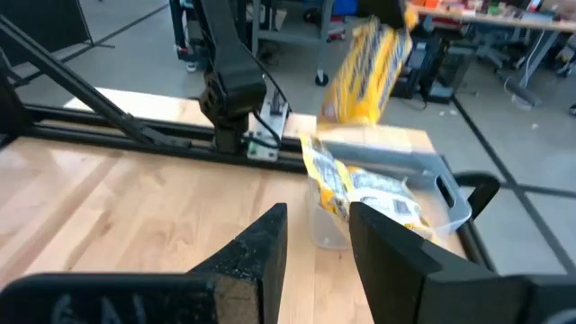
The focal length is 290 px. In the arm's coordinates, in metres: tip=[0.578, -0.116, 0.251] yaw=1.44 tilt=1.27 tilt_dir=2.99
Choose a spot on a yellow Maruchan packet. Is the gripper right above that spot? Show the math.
Yellow Maruchan packet: at (364, 80)
Going straight down, the gripper lands: below the picture
Offset right in the picture ≈ 0.065 m
Offset up in the picture ≈ 0.197 m
Picture right, in the arm's axes = (cos(yaw), sin(yaw)) = (cos(1.44), sin(1.44)) = (0.130, 0.991)
Picture up, in the arm's axes = (-sin(yaw), cos(yaw)) = (-0.991, 0.130)
Move = offset right × picture right + offset up × picture up = 0.065 × (0.130, 0.991) + 0.197 × (-0.991, 0.130) = (-0.187, 0.090) m
Target = tip + move = (0.578, -0.116) + (-0.187, 0.090) = (0.391, -0.026) m
Length of the move = √((-0.187)² + 0.090²) = 0.208 m
Lined up (within 0.02 m)? 0.208 ≥ 0.02, so no
